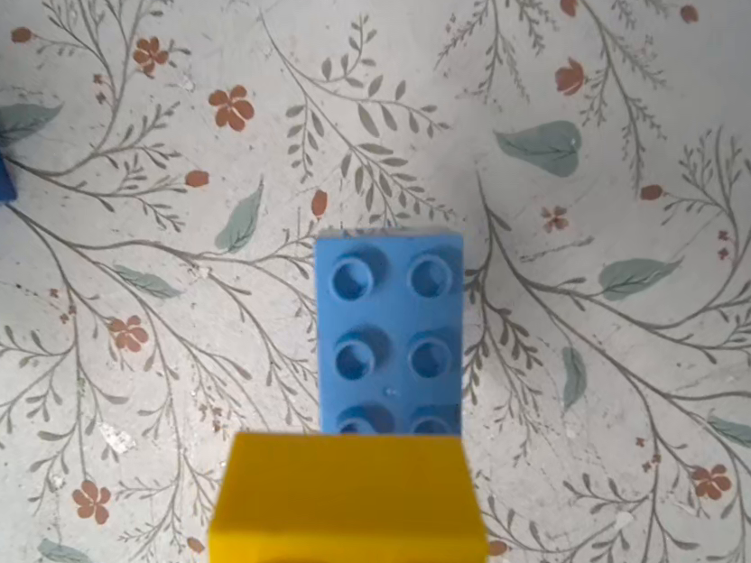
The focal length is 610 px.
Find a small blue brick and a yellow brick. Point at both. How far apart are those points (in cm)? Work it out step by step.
Small blue brick: pixel (389, 281), depth ~ 12.7 cm
Yellow brick: pixel (347, 537), depth ~ 7.2 cm
Gap across the image ~ 3.1 cm
Depth gap = 12.7 - 7.2 = 5.5 cm
Total distance = sqrt(gap across the image**2 + depth gap**2) = sqrt(3.1**2 + 5.5**2) = 6.3 cm
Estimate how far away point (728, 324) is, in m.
0.24
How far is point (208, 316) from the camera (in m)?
0.25
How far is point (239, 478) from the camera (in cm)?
7.8
